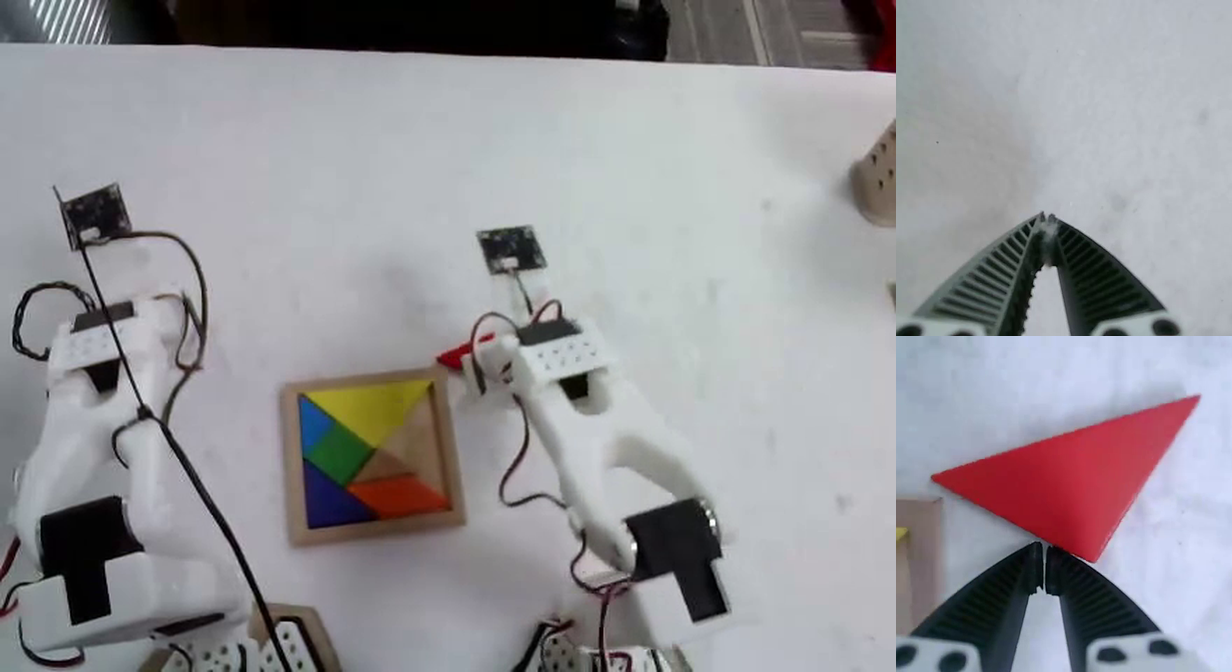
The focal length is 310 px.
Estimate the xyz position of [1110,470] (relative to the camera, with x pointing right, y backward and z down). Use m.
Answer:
(0.017, -0.118, -0.013)

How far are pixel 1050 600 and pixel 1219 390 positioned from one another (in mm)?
105

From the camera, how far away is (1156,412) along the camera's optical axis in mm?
116

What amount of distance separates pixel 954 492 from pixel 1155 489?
7.9cm

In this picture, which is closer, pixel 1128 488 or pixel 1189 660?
pixel 1189 660

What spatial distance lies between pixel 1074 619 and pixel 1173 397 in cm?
8.5

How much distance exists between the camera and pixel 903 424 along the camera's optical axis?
0.122 meters

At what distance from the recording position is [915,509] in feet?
0.415

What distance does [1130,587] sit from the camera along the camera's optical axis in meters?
0.132

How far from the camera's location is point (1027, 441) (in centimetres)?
12.2

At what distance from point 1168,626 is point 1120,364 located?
0.107 m

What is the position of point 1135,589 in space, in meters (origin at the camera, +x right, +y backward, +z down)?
(0.030, -0.133, 0.036)

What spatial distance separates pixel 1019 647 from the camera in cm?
13.9

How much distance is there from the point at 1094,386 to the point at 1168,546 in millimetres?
69

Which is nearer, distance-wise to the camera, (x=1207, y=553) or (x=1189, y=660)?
(x=1189, y=660)

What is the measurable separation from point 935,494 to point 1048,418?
0.055m

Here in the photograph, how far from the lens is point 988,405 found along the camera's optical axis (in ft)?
0.392

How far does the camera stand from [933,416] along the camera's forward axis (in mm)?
121

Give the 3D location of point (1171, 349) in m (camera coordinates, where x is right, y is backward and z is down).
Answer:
(0.038, -0.113, -0.055)

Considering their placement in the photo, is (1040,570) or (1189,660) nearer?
(1189,660)

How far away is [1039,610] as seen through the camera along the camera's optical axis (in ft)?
0.441
